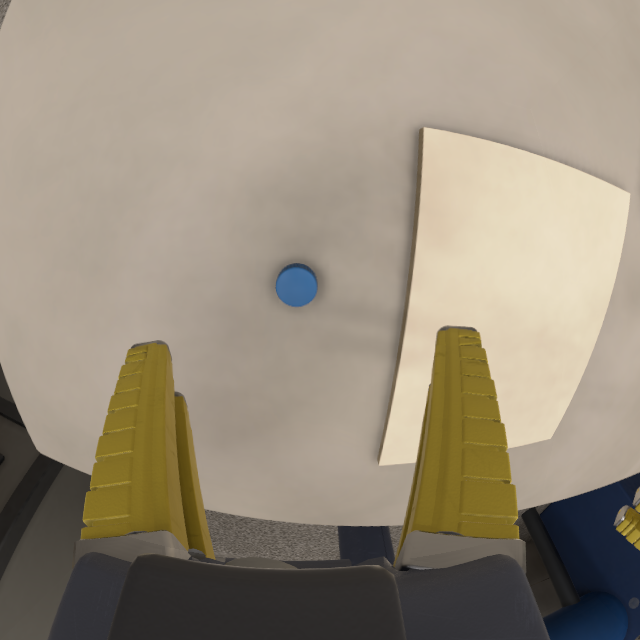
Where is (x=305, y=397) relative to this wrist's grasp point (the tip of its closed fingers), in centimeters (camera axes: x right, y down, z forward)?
(-0.7, 5.4, 16.8)

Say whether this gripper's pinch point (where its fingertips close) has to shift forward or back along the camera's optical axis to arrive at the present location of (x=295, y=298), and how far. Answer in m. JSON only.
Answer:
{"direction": "forward", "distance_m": 0.107}

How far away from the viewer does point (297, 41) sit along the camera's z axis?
17.6 cm

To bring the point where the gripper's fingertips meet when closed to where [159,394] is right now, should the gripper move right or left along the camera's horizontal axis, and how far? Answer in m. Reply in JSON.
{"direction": "left", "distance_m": 0.048}

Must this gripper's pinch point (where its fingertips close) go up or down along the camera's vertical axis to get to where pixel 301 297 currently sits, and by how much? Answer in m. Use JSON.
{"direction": "up", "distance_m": 0.044}

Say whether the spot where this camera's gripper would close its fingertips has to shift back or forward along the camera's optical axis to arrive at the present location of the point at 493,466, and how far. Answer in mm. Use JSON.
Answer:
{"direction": "back", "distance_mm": 83}

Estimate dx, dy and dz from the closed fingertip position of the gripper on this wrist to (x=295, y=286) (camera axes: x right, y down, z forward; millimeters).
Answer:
(-11, -52, 103)

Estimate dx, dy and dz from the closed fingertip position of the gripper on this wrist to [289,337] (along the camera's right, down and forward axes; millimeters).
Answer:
(-20, -9, 139)

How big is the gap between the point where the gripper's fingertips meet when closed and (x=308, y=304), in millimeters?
132

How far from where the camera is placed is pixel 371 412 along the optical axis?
325 mm

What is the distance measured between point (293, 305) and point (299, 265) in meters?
0.033

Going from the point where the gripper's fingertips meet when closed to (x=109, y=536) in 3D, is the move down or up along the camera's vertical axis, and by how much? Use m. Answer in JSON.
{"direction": "down", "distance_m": 0.022}

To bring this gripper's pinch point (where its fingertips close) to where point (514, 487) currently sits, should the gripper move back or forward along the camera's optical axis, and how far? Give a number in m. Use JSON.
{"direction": "back", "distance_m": 0.090}

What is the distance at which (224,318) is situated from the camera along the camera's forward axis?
0.273 meters

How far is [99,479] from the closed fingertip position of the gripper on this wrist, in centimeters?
10.0

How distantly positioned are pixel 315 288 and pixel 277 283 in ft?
0.101

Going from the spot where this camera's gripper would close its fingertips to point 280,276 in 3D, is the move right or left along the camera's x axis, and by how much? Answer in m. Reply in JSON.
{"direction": "left", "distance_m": 0.023}

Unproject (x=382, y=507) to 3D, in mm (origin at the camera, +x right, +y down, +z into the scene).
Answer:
(96, 288, 412)

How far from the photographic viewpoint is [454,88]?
192 millimetres

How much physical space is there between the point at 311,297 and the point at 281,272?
0.104 feet
